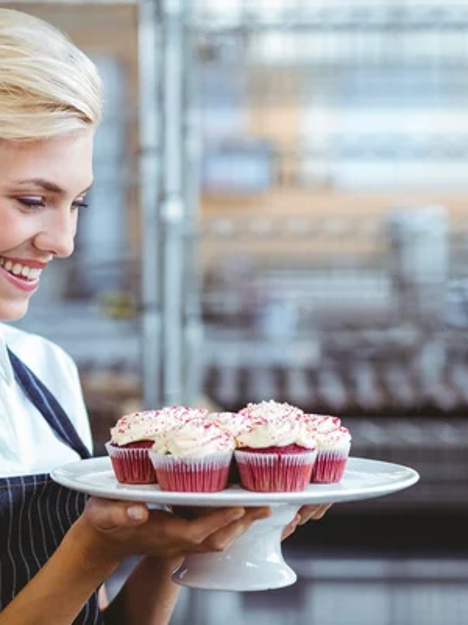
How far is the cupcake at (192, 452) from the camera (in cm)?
169.6
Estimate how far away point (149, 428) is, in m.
1.75
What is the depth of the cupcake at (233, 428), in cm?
178.5
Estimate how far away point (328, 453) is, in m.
1.72
